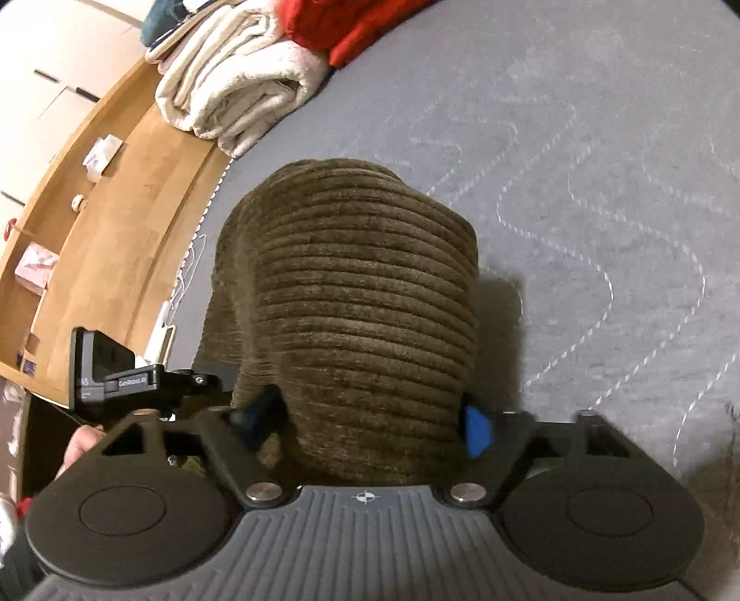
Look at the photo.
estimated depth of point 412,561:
4.1 centimeters
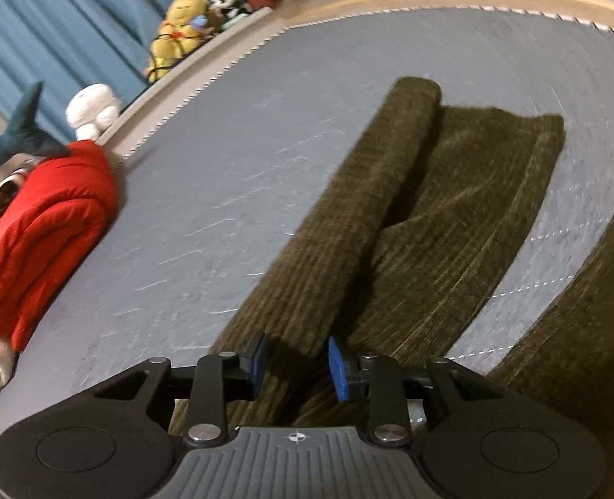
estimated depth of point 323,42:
67.3 centimeters
